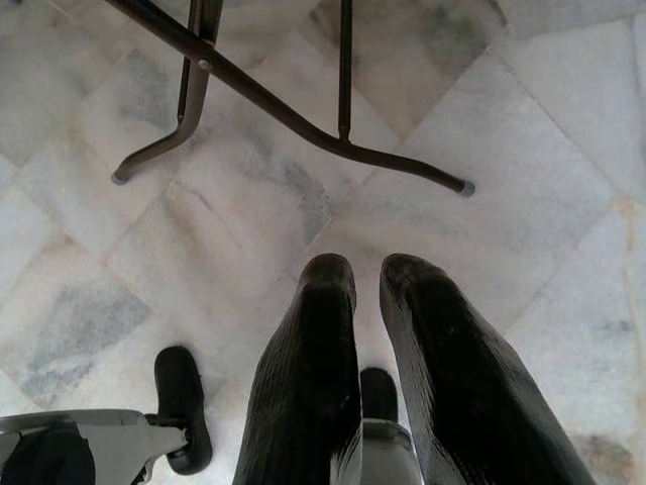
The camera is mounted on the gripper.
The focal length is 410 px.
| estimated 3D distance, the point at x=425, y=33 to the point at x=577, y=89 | 11.2 inches |
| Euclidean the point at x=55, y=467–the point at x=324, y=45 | 29.3 inches |
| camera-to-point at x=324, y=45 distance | 30.5 inches |
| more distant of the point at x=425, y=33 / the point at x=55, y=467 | The point at x=425, y=33 |
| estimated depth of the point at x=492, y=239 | 26.4 inches |
